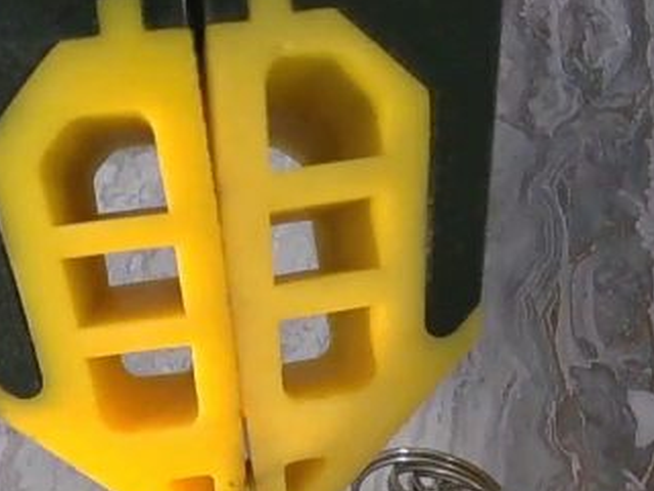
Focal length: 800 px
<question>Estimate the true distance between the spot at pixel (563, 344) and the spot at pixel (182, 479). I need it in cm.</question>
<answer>About 25.4 cm</answer>
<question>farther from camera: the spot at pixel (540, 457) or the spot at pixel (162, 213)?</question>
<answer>The spot at pixel (540, 457)</answer>
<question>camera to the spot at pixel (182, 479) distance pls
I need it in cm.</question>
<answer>About 8.8 cm</answer>
